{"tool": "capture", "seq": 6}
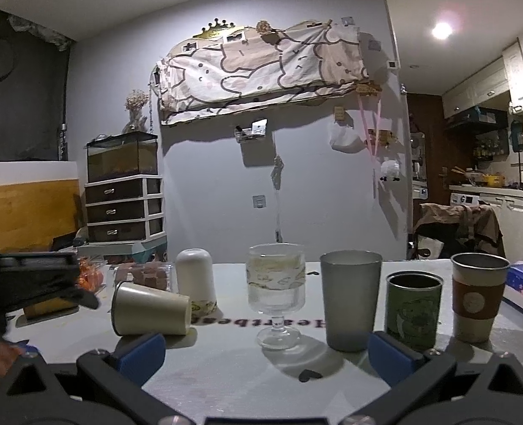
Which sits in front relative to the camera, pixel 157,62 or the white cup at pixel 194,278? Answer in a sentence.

Checking pixel 157,62 against the white cup at pixel 194,278, the one with less depth is the white cup at pixel 194,278.

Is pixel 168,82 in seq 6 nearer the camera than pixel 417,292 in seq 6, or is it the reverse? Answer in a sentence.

In the comparison between pixel 168,82 in seq 6 and pixel 417,292 in seq 6, the closer to the camera is pixel 417,292 in seq 6.

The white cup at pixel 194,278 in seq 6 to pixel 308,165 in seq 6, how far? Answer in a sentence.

The white cup at pixel 194,278 in seq 6 and pixel 308,165 in seq 6 are 0.95m apart.

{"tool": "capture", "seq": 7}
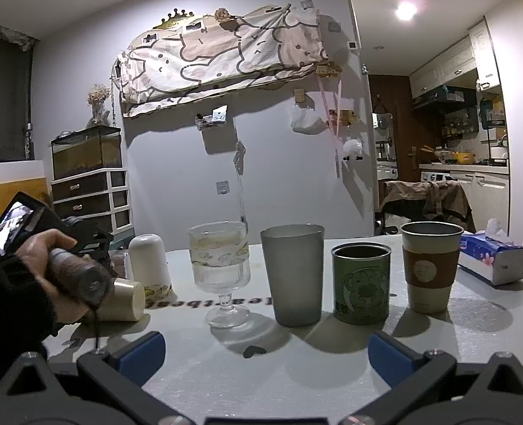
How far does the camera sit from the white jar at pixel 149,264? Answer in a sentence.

Looking through the camera, the white jar at pixel 149,264 is about 0.48m away.

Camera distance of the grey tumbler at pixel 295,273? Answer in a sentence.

From where the picture was taken, the grey tumbler at pixel 295,273 is about 0.34m away.

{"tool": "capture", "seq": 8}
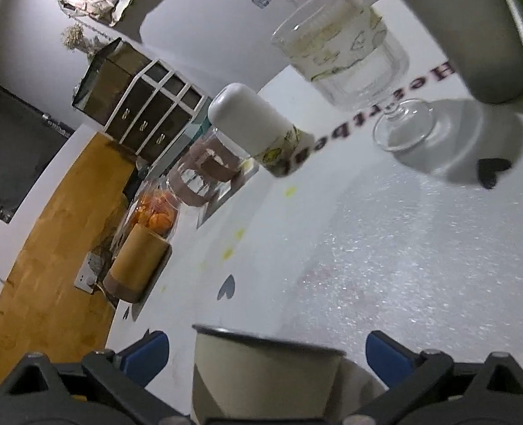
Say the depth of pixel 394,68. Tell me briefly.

The distance from the camera to pixel 394,68 is 0.18m.

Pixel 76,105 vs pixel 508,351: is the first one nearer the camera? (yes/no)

No.

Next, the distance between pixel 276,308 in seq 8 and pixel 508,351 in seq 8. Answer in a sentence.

distance from pixel 276,308 in seq 8 to pixel 508,351 in seq 8 is roughly 0.17m

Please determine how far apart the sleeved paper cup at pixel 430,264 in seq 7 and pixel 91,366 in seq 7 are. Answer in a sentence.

The distance from the sleeved paper cup at pixel 430,264 in seq 7 to pixel 91,366 in seq 7 is 0.35m.

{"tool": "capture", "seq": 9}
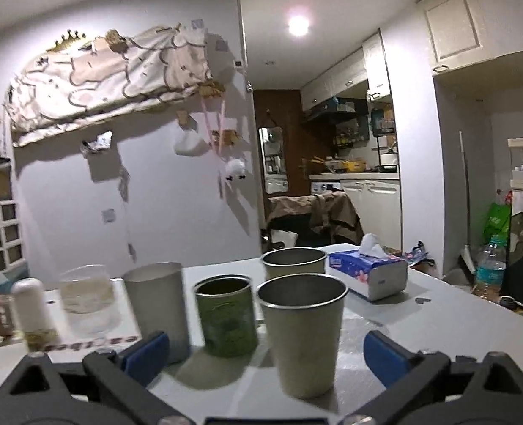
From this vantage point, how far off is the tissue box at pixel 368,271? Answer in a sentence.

The camera is separated from the tissue box at pixel 368,271 by 0.44m.

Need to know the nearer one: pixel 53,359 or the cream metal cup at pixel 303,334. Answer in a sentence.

Of pixel 53,359 and the cream metal cup at pixel 303,334, the camera is closer to the cream metal cup at pixel 303,334.

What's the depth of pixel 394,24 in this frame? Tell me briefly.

The distance from the camera to pixel 394,24 is 1.64m.

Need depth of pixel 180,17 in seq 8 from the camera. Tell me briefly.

Pixel 180,17 in seq 8 appears at a camera distance of 1.02m.

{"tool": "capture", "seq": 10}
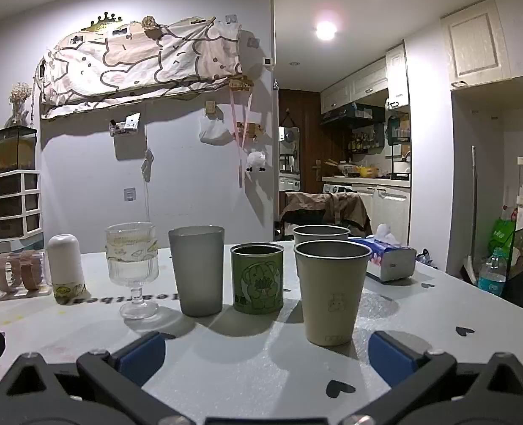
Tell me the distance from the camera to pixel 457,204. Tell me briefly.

The camera sees pixel 457,204 at a depth of 1.58m.

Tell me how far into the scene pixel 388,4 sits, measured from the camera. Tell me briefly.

Pixel 388,4 lies at roughly 1.45m from the camera.

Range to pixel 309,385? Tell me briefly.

The distance from the camera to pixel 309,385 is 0.24m.

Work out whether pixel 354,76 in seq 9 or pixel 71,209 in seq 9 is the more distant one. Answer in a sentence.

Between pixel 354,76 in seq 9 and pixel 71,209 in seq 9, the object deeper in the scene is pixel 354,76 in seq 9.

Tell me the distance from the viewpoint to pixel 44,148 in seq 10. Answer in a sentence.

Seen from the camera, pixel 44,148 in seq 10 lies at a depth of 1.20m.

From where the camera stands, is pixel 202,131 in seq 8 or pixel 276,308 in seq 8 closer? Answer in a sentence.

The nearer to the camera, of pixel 202,131 in seq 8 and pixel 276,308 in seq 8, is pixel 276,308 in seq 8.

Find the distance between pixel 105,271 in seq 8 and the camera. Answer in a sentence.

The z-distance from the camera to pixel 105,271 in seq 8 is 1.09m.

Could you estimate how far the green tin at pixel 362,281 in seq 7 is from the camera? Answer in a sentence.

From the look of it, the green tin at pixel 362,281 in seq 7 is 0.33m from the camera.

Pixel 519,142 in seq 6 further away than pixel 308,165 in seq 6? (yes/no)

Yes.

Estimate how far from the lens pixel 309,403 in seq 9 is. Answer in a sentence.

The estimated depth of pixel 309,403 in seq 9 from the camera is 0.25m.

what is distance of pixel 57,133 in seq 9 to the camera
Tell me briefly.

From the lens, pixel 57,133 in seq 9 is about 1.12m away.

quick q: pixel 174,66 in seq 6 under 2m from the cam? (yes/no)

Yes.

